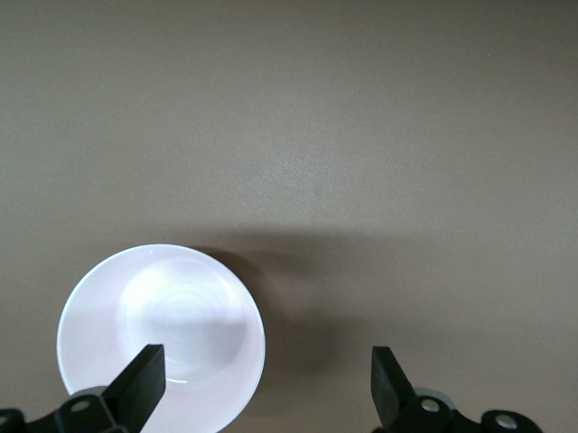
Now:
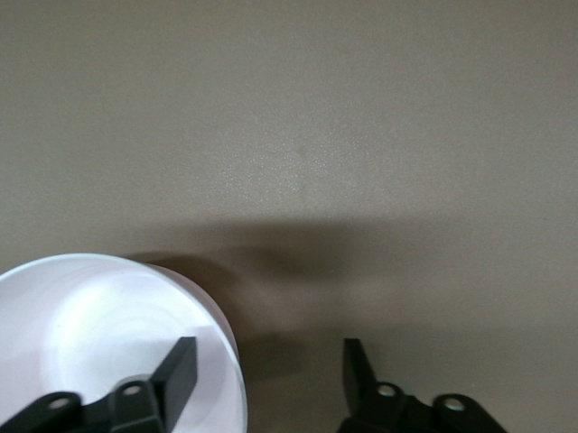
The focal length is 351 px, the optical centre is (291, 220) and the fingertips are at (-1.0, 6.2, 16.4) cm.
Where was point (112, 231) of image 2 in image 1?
[178, 229]
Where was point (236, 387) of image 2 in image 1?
[253, 348]
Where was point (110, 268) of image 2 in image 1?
[177, 254]
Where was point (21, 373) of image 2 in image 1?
[99, 322]
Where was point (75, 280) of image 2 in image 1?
[150, 260]
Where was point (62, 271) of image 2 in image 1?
[145, 254]
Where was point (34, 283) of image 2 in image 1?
[124, 262]
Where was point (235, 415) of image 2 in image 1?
[255, 367]
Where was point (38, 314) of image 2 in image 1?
[119, 281]
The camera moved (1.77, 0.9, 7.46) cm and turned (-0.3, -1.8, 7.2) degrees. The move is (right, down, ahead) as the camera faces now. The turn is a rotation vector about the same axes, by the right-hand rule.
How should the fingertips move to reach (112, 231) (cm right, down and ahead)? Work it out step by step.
Same point in image 1: (178, 229)
Lens distortion: small
Without the rotation = (178, 229) rotated by (0.3, 1.8, -7.2) degrees = (192, 240)
Parallax in x = 192 - 112 = 80 px
Pixels from centre = 192 - 291 = -99 px
Depth = (focal length * move right - pixels from centre * move ahead) / parallax = (351 * 1.77 - (-99) * 7.46) / 80 = (621.27 - (-738.54)) / 80 = 1359.81 / 80 = 17.0 cm
Right of the camera = (x - centre x) * depth / focal length = (112 - 291) * 17.0 / 351 = -8.7 cm
Down from the camera = (y - centre y) * depth / focal length = (231 - 220) * 17.0 / 351 = 0.5 cm
From the fingertips = (right, down, depth) - fingertips = (-8.7, 0.5, 17.0) - (-1.0, 6.2, 16.4) = (-7.7, -5.7, 0.6) cm
If I closed now, would that point be between the fingertips? no
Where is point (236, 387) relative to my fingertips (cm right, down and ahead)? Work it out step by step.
Same point in image 1: (253, 348)
Lens distortion: small
Without the rotation = (253, 348) rotated by (0.3, 1.8, -7.2) degrees = (280, 349)
Parallax in x = 280 - 236 = 44 px
Pixels from centre = 280 - 291 = -11 px
Depth = (focal length * move right - pixels from centre * move ahead) / parallax = (351 * 1.77 - (-11) * 7.46) / 44 = (621.27 - (-82.06)) / 44 = 703.33 / 44 = 16.0 cm
Right of the camera = (x - centre x) * depth / focal length = (236 - 291) * 16.0 / 351 = -2.5 cm
Down from the camera = (y - centre y) * depth / focal length = (387 - 220) * 16.0 / 351 = 7.6 cm
From the fingertips = (right, down, depth) - fingertips = (-2.5, 7.6, 16.0) - (-1.0, 6.2, 16.4) = (-1.5, 1.4, -0.4) cm
If I closed now, would that point be between the fingertips? maybe
